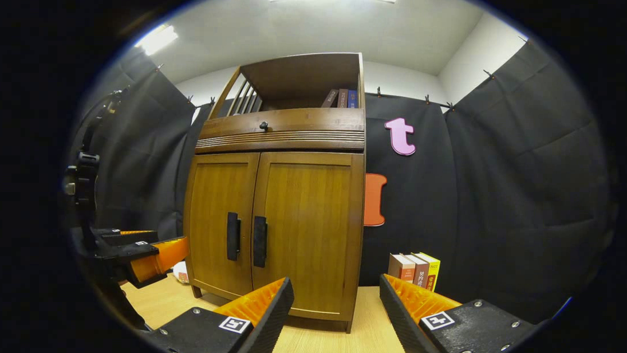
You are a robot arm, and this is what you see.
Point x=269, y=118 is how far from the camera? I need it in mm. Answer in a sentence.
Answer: The distance between the lens and point x=269, y=118 is 556 mm.
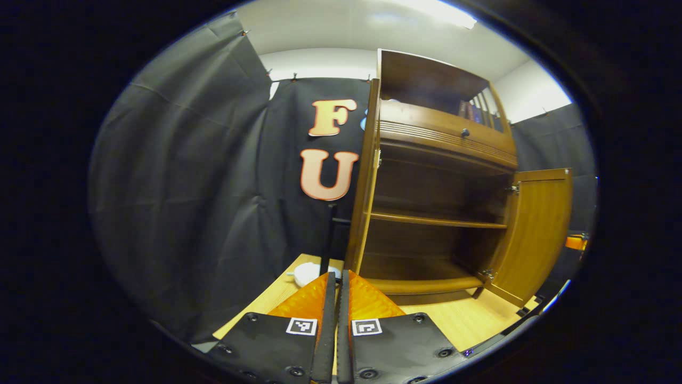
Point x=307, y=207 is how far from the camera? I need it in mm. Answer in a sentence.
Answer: The distance between the lens and point x=307, y=207 is 1065 mm.
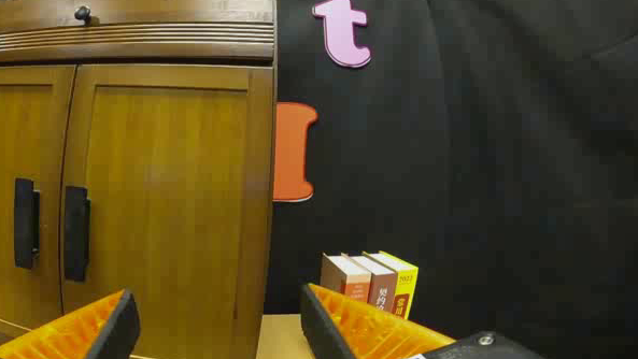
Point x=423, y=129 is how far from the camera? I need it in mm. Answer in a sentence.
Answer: The distance between the lens and point x=423, y=129 is 1153 mm.
